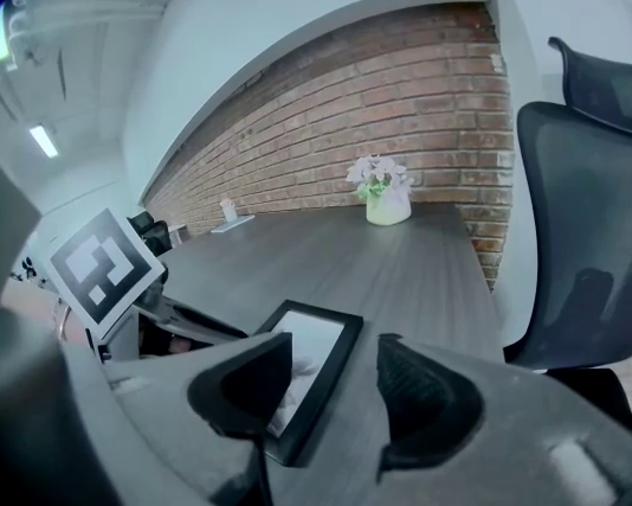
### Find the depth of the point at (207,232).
roughly 35.6 inches

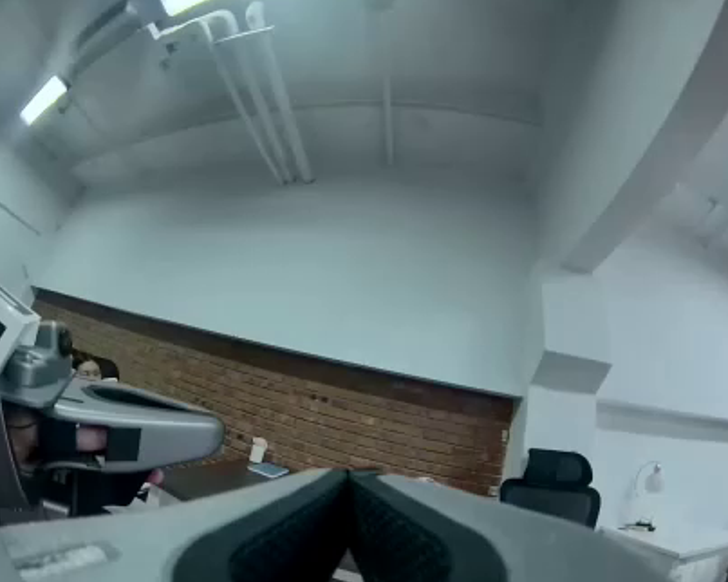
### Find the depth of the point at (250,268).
roughly 73.2 inches

